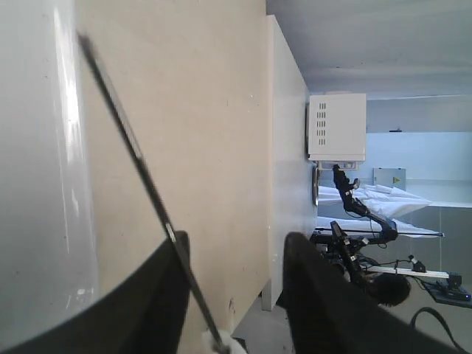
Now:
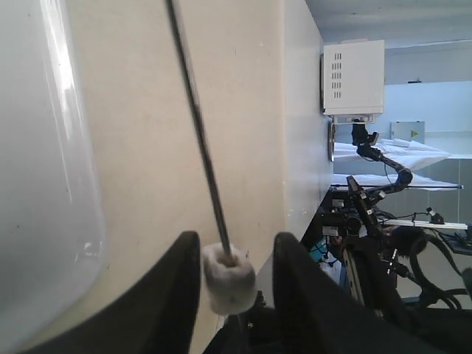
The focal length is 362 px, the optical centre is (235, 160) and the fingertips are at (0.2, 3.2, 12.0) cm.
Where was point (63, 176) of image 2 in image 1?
[63, 223]
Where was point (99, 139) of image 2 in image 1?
[99, 187]
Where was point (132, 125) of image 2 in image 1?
[130, 173]
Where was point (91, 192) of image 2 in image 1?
[88, 236]
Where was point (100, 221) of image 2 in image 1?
[94, 265]
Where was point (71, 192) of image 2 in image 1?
[69, 238]
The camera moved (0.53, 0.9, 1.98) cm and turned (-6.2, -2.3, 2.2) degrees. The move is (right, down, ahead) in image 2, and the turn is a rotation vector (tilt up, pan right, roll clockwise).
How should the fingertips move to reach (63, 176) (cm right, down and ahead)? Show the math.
Same point in image 1: (63, 223)
Lens distortion: small
With the camera's turn undone = (63, 223) rotated by (6.2, 2.3, -2.2) degrees = (84, 189)
Parallax in x = 84 − 63 = 21 px
Pixels from centre = 84 − 235 = -151 px
Depth = (focal length × move right − pixels from centre × move ahead) ÷ parallax = (362 × 0.53 − (-151) × 1.98) ÷ 21 = (191.86 − (-298.98)) ÷ 21 = 490.84 ÷ 21 = 23.4 cm
Right of the camera = (x − centre x) × depth ÷ focal length = (63 − 235) × 23.4 ÷ 362 = -11.1 cm
Down from the camera = (y − centre y) × depth ÷ focal length = (176 − 160) × 23.4 ÷ 362 = 1.0 cm
From the fingertips = (right, down, depth) − fingertips = (-11.1, 1.0, 23.4) − (0.2, 3.2, 12.0) = (-11.3, -2.2, 11.4) cm
Would the fingertips close on that exact spot? no
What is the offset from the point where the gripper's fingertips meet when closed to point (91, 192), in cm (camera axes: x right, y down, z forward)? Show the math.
Same point in image 1: (88, 236)
Lens distortion: small
With the camera's turn undone = (88, 236) rotated by (6.2, 2.3, -2.2) degrees = (109, 200)
Parallax in x = 109 − 91 = 18 px
Pixels from centre = 109 − 235 = -126 px
Depth = (focal length × move right − pixels from centre × move ahead) ÷ parallax = (362 × 0.53 − (-126) × 1.98) ÷ 18 = (191.86 − (-249.48)) ÷ 18 = 441.34 ÷ 18 = 24.5 cm
Right of the camera ≈ -9.6 cm
Down from the camera ≈ 2.1 cm
From the fingertips = (right, down, depth) − fingertips = (-9.6, 2.1, 24.5) − (0.2, 3.2, 12.0) = (-9.8, -1.1, 12.5) cm
Would the fingertips close on that exact spot? no
